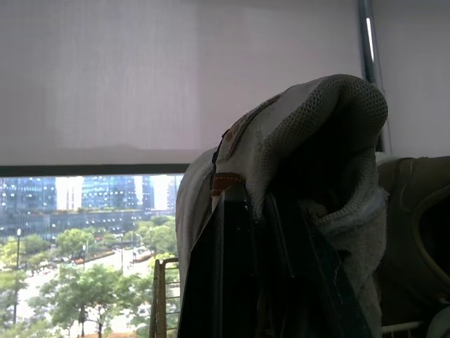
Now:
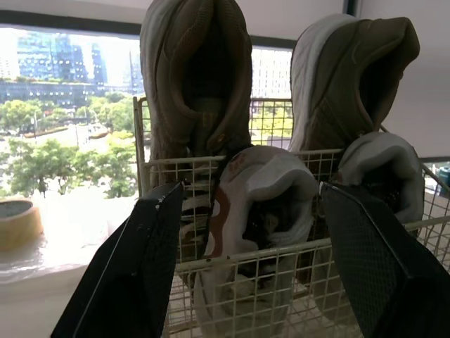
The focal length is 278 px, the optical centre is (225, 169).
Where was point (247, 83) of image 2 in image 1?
moved
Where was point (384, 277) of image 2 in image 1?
on the gripper
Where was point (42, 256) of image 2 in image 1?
out of view
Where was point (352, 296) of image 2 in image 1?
on the gripper
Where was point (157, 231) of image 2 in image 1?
on the gripper
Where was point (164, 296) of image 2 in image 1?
on the gripper
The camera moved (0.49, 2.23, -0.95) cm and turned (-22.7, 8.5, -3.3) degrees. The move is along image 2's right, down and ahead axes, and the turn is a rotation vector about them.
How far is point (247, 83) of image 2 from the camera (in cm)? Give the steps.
In image 1: it moved, so can't triangulate
Depth ≈ 19.8 cm
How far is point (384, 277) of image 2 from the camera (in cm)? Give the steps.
In image 1: it moves with the camera, so can't triangulate
Depth ≈ 6.4 cm
